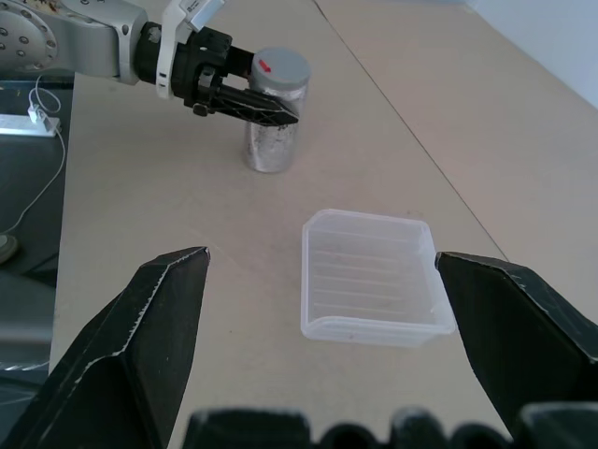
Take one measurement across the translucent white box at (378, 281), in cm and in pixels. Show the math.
Real span ~ 11.6 cm
Edge pixels: (377, 344), (380, 216)
Apparent span = sqrt((380 - 377)**2 + (344 - 216)**2) = 128 px
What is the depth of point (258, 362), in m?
0.27
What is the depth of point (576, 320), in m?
0.06
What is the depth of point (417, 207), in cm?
39.7
